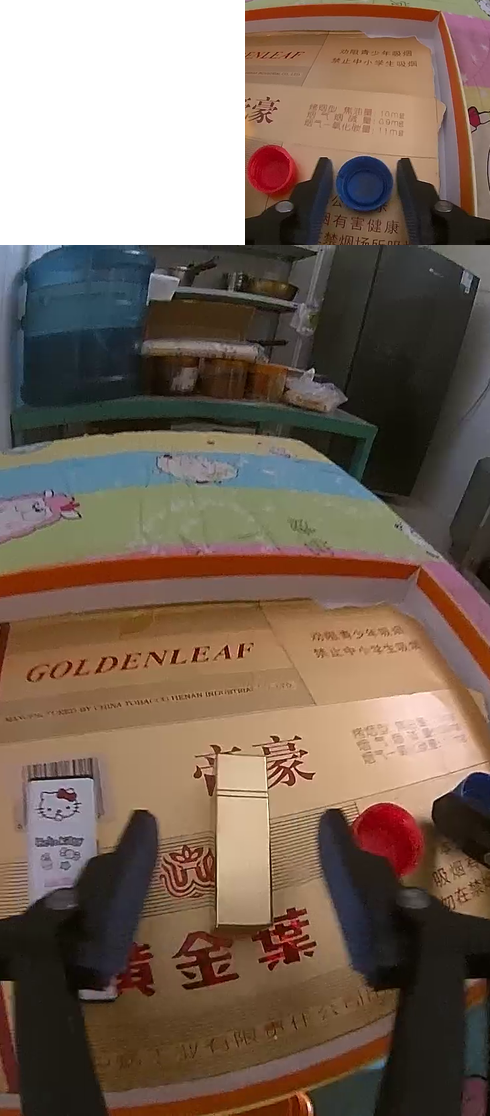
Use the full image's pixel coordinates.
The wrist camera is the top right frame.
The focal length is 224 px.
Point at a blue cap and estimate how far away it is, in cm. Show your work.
Position in the image: (365, 183)
Opposite edges: (335, 183), (392, 183)
Size in the image = 392 - 335 = 57 px
True size ≈ 3.0 cm
Distance = focal length · true size / size in the image = 224 · 3.0 / 57 = 11.8 cm
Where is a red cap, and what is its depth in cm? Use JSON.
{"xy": [271, 172], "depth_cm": 12.5}
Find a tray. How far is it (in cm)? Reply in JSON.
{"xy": [457, 90], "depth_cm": 13.4}
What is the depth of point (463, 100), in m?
0.12
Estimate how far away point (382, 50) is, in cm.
19.8
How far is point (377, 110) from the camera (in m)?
0.15
